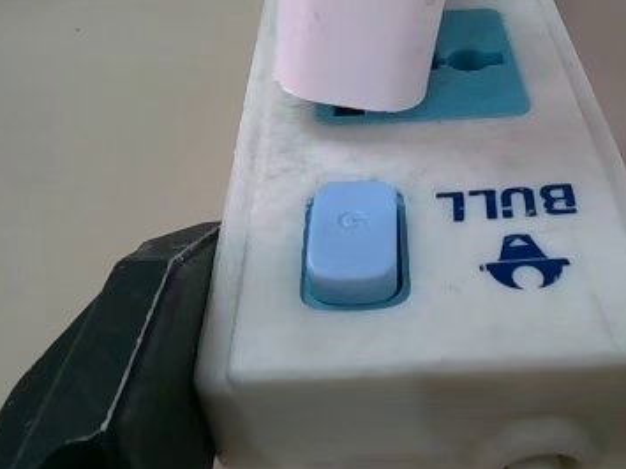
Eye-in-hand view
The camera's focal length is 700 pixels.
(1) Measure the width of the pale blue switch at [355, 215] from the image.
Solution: 0.01 metres
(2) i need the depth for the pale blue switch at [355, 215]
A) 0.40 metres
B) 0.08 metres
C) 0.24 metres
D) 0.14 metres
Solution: B)
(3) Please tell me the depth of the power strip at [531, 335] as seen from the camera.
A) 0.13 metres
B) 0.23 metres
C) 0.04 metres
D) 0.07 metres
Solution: D)
